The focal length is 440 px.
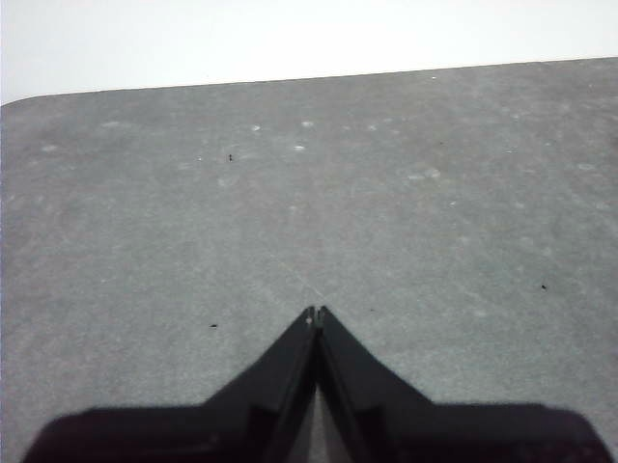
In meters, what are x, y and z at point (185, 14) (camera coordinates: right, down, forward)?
(-0.189, -0.316, 0.640)

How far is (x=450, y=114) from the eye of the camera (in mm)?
565

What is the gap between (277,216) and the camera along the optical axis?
37.9cm

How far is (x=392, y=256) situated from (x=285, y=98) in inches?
15.18

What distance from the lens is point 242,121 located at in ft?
1.87

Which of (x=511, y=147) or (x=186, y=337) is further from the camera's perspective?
(x=511, y=147)

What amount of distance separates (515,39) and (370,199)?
53.0cm

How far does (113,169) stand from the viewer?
1.506ft

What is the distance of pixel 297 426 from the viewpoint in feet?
0.32

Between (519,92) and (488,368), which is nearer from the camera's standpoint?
(488,368)

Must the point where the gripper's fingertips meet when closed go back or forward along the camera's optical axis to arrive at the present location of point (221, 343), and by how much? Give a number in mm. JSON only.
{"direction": "forward", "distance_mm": 131}

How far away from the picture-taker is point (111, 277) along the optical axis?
1.042 feet

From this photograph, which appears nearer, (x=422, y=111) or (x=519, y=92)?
(x=422, y=111)

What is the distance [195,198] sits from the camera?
16.04 inches

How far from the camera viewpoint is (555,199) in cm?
38.9

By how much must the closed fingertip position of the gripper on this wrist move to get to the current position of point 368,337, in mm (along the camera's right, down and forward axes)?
(31, 36, 132)

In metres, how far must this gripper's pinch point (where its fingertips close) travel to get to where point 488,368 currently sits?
0.15

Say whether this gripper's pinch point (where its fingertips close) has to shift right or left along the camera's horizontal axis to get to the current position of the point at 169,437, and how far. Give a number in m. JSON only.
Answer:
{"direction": "left", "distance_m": 0.018}

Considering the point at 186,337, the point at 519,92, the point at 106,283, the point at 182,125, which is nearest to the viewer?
the point at 186,337

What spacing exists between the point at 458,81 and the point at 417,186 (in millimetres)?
345

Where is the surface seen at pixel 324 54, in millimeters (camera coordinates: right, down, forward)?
(14, -286, 705)

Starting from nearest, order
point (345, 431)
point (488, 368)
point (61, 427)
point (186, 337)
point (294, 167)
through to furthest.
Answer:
point (61, 427) → point (345, 431) → point (488, 368) → point (186, 337) → point (294, 167)

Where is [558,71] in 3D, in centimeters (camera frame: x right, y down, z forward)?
(38.6, -25.6, 70.2)

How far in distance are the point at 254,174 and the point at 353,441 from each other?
0.39 meters

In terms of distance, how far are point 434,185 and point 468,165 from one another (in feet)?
0.20

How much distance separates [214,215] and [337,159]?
0.504 feet

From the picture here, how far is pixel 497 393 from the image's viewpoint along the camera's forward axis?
0.23 m
